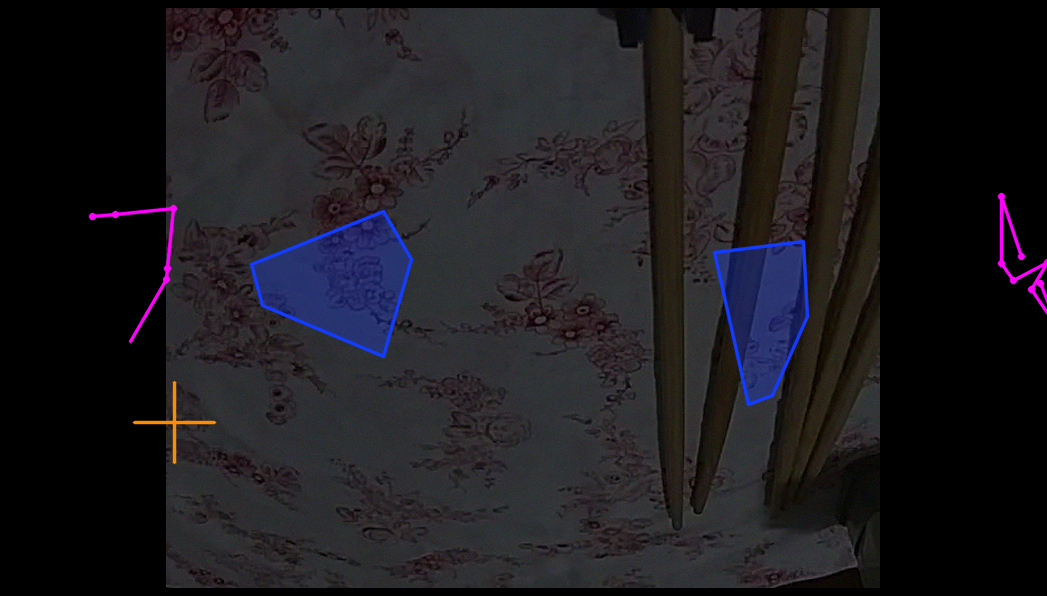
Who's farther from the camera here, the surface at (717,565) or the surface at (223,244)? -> the surface at (717,565)
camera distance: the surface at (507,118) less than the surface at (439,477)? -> yes
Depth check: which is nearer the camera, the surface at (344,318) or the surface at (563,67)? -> the surface at (563,67)
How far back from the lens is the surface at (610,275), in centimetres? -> approx. 17.4 cm
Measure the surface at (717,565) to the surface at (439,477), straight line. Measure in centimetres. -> approx. 14.8 cm
